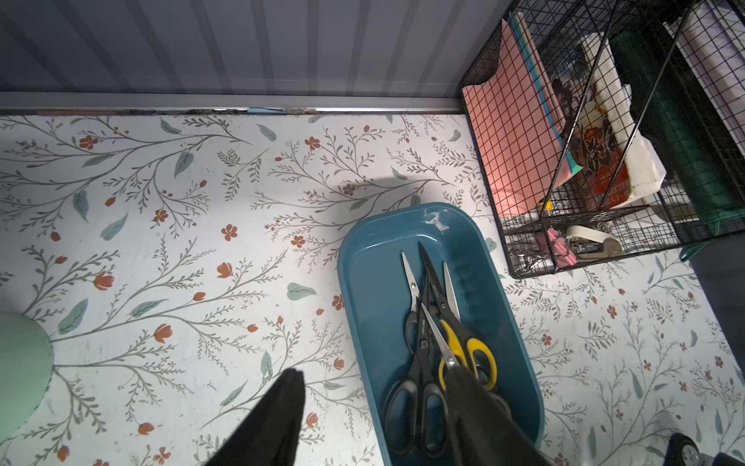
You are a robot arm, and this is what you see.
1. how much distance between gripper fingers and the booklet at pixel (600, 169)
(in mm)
about 388 mm
